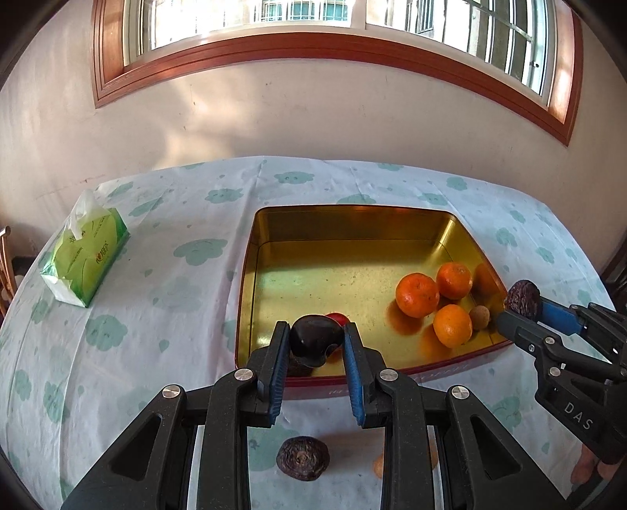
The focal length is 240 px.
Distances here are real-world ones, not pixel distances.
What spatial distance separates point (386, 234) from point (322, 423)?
21.9 centimetres

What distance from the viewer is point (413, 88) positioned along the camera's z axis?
0.421 meters

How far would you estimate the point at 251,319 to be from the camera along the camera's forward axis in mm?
206

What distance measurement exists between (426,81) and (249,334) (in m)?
0.622

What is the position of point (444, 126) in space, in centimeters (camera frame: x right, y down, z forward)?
(33.0, -35.6, 47.8)

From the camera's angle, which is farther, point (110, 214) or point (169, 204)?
point (169, 204)

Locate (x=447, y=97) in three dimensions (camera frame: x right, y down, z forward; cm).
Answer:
(32.7, -41.4, 42.2)

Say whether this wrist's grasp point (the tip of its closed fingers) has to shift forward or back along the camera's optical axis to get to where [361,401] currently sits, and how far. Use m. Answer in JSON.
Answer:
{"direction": "back", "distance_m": 0.063}

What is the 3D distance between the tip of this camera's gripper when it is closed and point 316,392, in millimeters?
69

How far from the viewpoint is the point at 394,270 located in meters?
0.257

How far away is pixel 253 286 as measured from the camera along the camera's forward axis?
227mm

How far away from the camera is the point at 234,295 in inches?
8.85

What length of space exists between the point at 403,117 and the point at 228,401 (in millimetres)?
626

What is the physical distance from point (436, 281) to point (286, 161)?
0.344 meters

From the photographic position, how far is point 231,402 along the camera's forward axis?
0.060m

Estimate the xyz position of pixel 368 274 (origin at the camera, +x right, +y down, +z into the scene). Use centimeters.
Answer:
(5.7, 1.0, 25.0)

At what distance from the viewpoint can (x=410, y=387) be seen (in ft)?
0.221

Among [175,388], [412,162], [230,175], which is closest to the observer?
[175,388]

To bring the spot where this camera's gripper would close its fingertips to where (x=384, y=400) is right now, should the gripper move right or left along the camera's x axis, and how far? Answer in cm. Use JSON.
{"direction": "right", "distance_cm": 2.3}

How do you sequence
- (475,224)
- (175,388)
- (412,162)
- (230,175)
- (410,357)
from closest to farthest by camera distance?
(175,388), (410,357), (475,224), (230,175), (412,162)

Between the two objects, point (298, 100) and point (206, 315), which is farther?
point (298, 100)

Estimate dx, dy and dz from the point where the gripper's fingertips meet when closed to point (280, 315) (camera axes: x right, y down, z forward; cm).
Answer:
(-3.1, 1.0, 8.2)

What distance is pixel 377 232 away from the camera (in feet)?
0.920

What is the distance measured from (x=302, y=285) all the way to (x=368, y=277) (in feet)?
0.228

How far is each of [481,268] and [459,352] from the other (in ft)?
0.299

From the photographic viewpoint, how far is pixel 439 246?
287 millimetres

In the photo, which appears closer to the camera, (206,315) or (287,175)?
(206,315)
